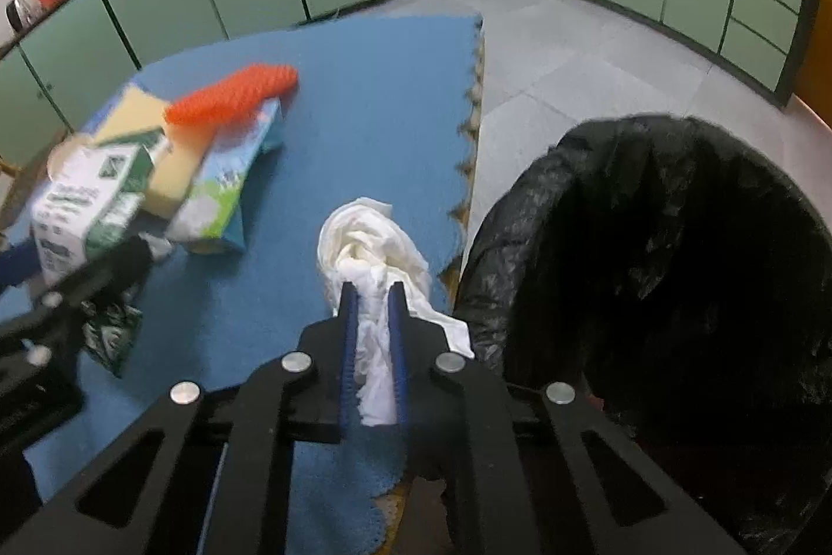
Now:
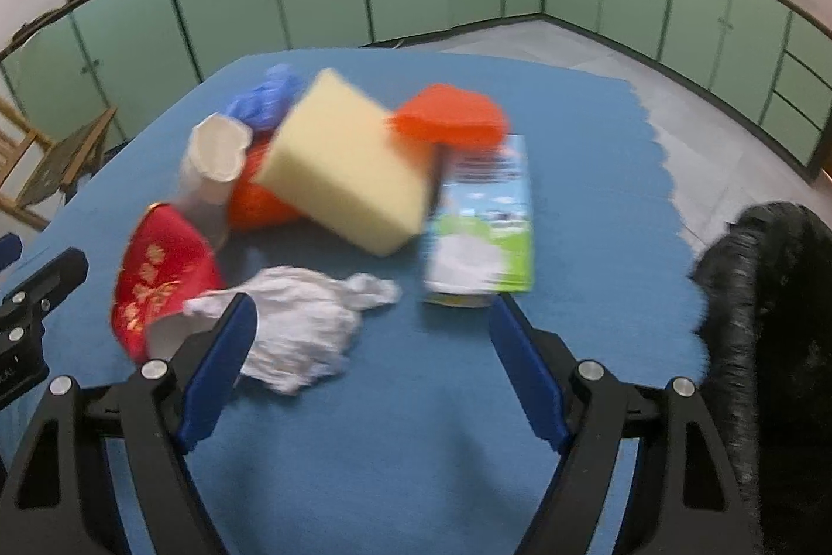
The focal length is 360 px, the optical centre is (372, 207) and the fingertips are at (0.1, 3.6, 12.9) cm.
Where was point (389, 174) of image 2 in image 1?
[164, 158]
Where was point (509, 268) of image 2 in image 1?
[215, 218]
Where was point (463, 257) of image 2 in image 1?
[194, 214]
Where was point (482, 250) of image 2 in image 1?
[206, 207]
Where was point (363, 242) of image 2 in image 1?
[157, 212]
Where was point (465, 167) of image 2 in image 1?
[225, 138]
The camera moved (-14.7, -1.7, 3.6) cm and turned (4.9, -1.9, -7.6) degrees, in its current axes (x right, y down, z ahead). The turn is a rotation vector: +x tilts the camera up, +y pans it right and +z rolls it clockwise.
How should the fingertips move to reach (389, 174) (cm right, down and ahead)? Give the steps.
Same point in image 1: (164, 158)
Lens distortion: too large to triangulate
Estimated depth: about 19.8 cm
Right of the camera = (x - centre x) * depth / focal length = (389 - 372) * 19.8 / 360 = 0.9 cm
Down from the camera = (y - centre y) * depth / focal length = (174 - 207) * 19.8 / 360 = -1.8 cm
From the fingertips = (right, down, depth) - fingertips = (0.9, -1.8, 19.8) - (0.1, 3.6, 12.9) = (0.8, -5.4, 6.9) cm
Between the fingers? no
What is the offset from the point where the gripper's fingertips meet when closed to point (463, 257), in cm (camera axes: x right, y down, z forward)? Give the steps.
Same point in image 1: (194, 214)
Lens distortion: too large to triangulate
Estimated depth: about 16.8 cm
Right of the camera: about 4.4 cm
Down from the camera: about 2.4 cm
From the fingertips = (right, down, depth) - fingertips = (4.4, 2.4, 16.8) - (0.1, 3.6, 12.9) = (4.3, -1.2, 3.9) cm
Between the fingers? no
